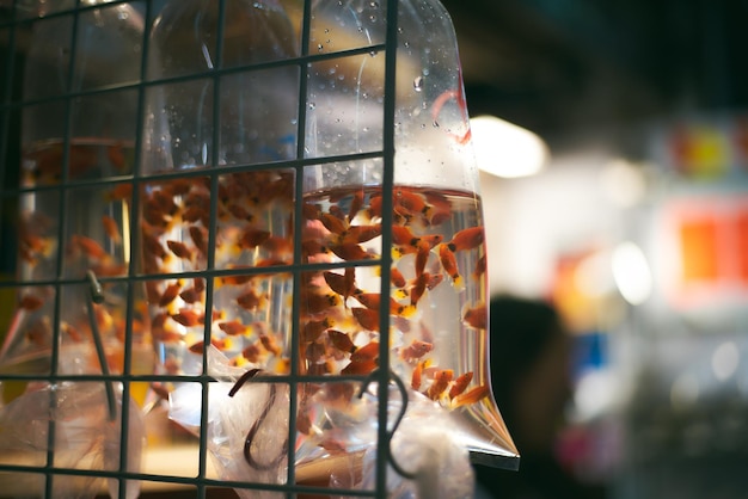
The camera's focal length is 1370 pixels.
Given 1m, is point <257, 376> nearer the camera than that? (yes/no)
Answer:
Yes
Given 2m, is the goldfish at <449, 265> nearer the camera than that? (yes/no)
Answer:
Yes
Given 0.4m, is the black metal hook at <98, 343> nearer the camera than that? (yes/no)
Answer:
No
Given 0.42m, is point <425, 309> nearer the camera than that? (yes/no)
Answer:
No
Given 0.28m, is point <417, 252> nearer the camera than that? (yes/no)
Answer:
No
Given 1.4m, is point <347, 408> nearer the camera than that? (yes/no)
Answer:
Yes
